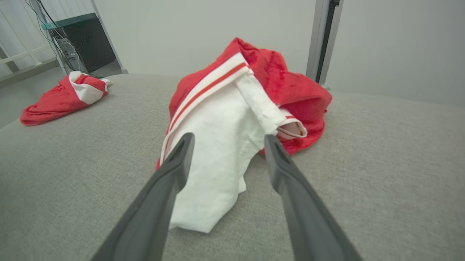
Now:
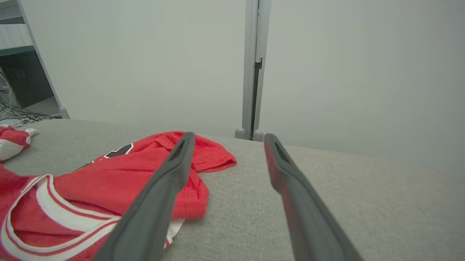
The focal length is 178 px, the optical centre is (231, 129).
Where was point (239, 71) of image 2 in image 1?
[309, 10]
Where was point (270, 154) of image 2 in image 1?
on the gripper
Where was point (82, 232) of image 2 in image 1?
hidden
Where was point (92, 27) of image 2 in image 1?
out of view
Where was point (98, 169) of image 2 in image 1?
hidden
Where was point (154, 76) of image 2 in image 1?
[209, 26]
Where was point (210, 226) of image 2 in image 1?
[309, 167]
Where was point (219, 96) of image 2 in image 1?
[280, 44]
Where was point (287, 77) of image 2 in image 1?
[373, 13]
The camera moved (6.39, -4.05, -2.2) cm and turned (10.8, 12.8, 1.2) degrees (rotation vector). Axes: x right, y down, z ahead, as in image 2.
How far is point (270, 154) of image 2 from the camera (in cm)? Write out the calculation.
Same point in image 1: it moves with the camera, so can't triangulate
Estimated depth ≈ 9.3 cm
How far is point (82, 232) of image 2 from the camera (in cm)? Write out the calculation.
Same point in image 1: hidden, so can't triangulate
Estimated depth ≈ 17.3 cm
